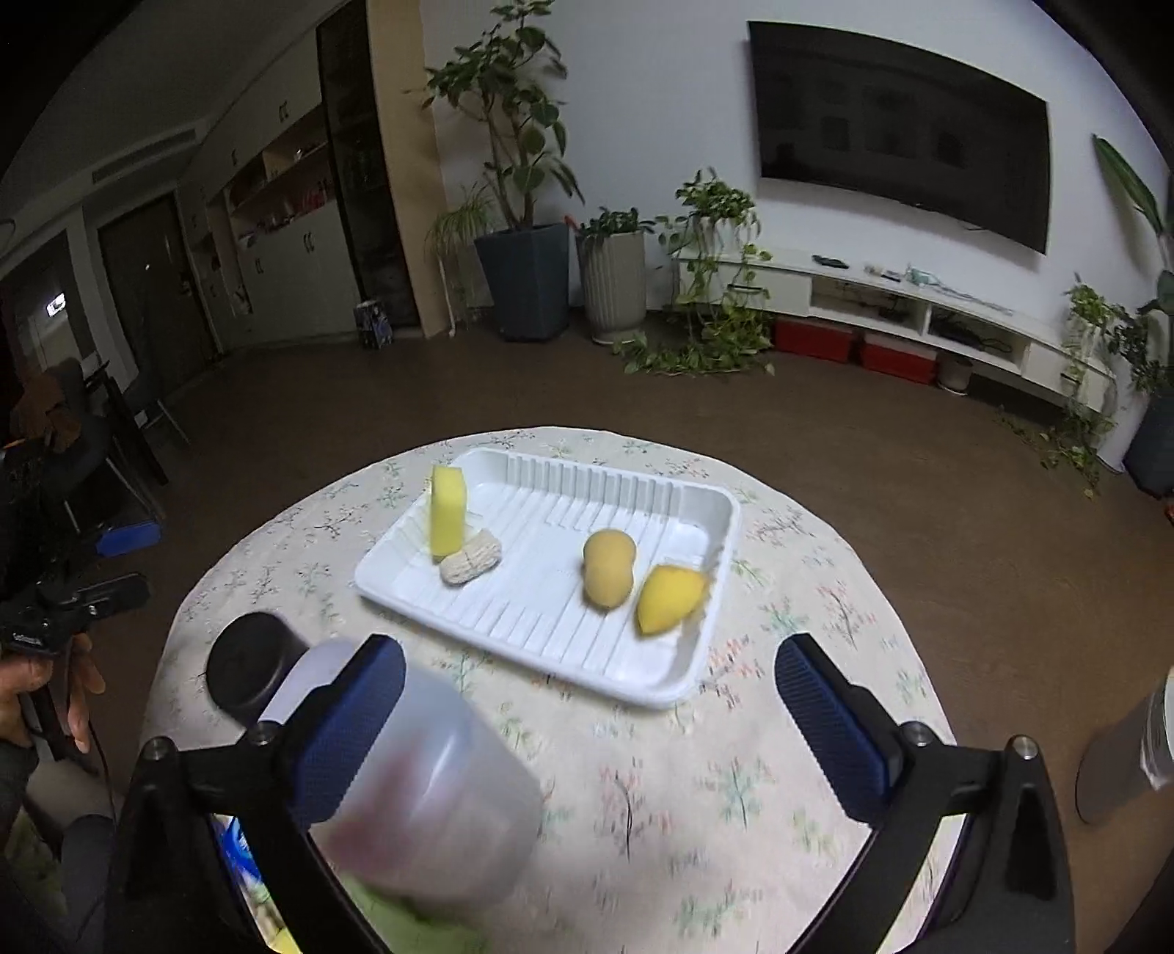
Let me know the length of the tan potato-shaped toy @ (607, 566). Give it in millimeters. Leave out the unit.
60
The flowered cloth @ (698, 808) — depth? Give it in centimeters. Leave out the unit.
21.0
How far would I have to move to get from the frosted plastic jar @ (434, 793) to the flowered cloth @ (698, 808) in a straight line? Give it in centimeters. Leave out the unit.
16.1
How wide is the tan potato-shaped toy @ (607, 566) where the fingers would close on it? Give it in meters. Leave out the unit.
0.035
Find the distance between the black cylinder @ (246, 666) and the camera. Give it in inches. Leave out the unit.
6.9
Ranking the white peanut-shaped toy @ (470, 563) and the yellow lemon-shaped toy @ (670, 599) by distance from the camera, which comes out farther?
white peanut-shaped toy
